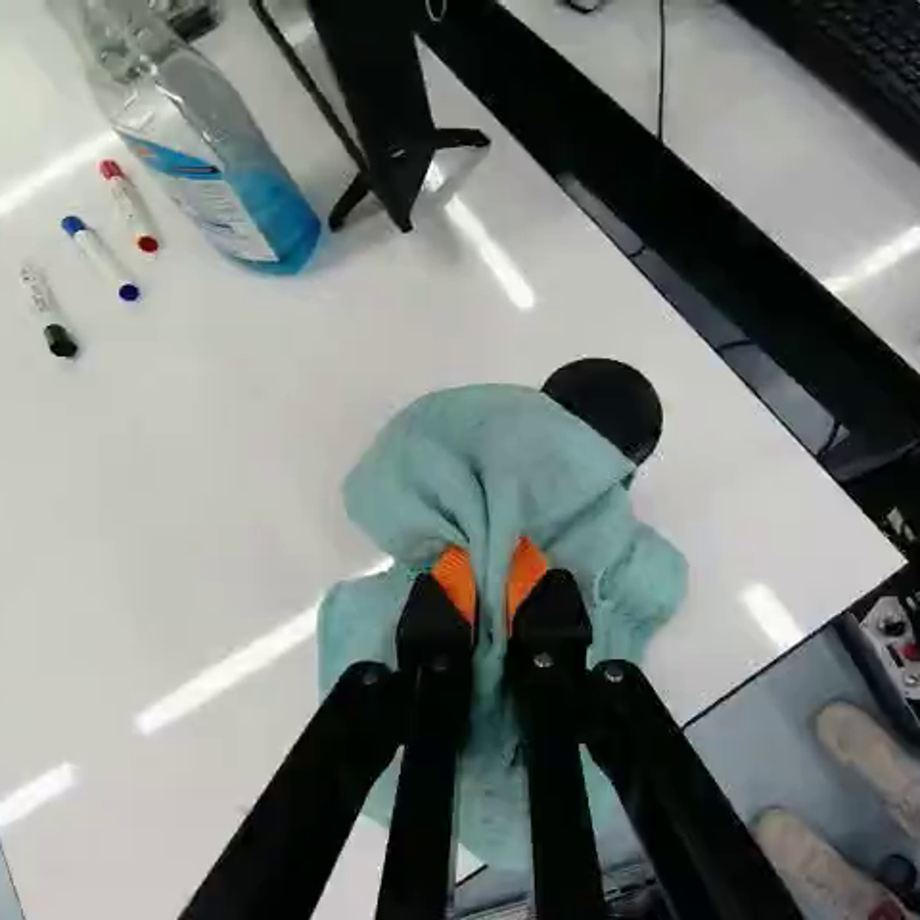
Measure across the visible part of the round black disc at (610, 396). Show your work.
Real size ≈ 8.3 cm
Endpoints: (568, 364), (661, 435)
Apparent size = √((661 − 568)² + (435 − 364)²) = 117 px
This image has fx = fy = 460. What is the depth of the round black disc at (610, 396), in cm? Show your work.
Depth = focal length × real size / apparent size = 460 × 8.3 / 117 = 32.6 cm
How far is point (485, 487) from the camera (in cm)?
18.6
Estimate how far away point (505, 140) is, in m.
0.395
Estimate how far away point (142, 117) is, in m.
0.264
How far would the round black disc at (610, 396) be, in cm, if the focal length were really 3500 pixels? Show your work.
Depth = focal length × real size / apparent size = 3500 × 8.3 / 117 = 248.3 cm
